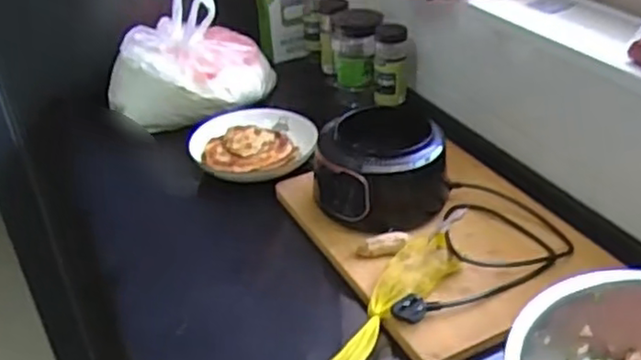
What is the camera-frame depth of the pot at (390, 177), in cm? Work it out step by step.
Opposite edges: (313, 169), (445, 169)
Physical size across the view: about 17.6 cm
Size in pixels = 445 - 313 = 132 px
Focal length: about 680 px
Depth = focal length * physical size / size in pixels = 680 * 17.6 / 132 = 90.7 cm
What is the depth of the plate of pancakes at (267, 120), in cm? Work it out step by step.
Opposite edges: (188, 150), (317, 138)
Physical size across the view: about 20.6 cm
Size in pixels = sqrt((317 - 188)^2 + (150 - 138)^2) = 130 px
Depth = focal length * physical size / size in pixels = 680 * 20.6 / 130 = 107.8 cm
